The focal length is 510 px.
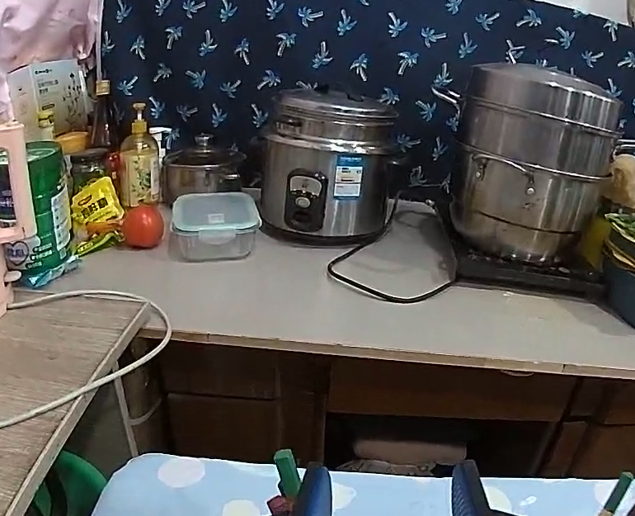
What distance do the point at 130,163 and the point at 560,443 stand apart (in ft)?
3.283

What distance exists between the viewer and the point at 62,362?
51.0cm

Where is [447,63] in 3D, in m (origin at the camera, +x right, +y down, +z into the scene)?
(0.265, -0.432, 1.024)

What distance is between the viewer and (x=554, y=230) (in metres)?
0.780

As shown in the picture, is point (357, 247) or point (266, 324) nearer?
point (266, 324)

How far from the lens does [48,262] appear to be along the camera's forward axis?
716mm

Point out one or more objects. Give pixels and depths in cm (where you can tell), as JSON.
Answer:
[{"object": "rice cooker", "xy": [327, 187], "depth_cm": 85.9}, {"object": "stacked steel steamer", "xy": [533, 171], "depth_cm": 73.2}, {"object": "countertop", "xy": [389, 319], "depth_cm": 69.2}, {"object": "tomato", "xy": [143, 226], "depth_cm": 85.5}, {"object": "clear lidded box", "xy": [214, 226]}]

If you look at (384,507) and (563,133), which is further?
(563,133)

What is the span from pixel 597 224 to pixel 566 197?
0.424 feet

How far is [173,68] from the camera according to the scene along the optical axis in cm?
110.1

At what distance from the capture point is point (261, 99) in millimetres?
1116

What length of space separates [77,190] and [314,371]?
57.0 cm

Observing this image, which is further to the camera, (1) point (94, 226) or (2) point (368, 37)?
(2) point (368, 37)

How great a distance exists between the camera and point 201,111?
3.767 ft

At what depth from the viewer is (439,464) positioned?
112.1 cm

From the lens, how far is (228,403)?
82.4 cm

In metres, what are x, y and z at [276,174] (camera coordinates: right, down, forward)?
(-0.073, -0.147, 0.885)

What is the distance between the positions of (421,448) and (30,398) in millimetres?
905
